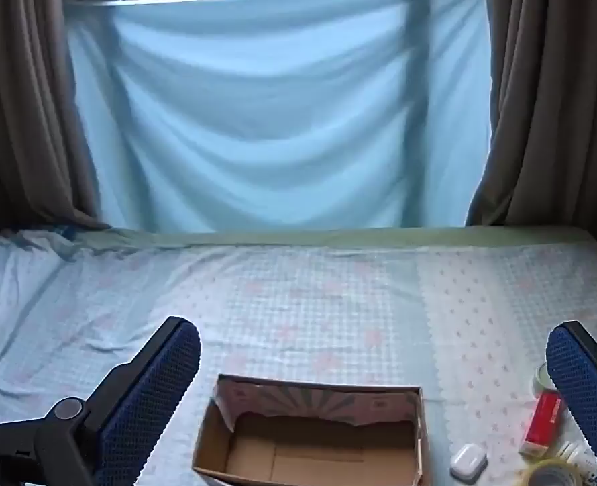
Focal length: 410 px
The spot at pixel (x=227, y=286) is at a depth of 920 mm.
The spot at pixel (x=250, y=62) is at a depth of 1039 mm.
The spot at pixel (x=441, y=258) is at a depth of 899 mm.
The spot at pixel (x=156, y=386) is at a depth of 95 mm.
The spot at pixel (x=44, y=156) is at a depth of 1027 mm.
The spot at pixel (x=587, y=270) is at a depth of 775 mm.
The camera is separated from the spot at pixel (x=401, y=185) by 1180 mm.
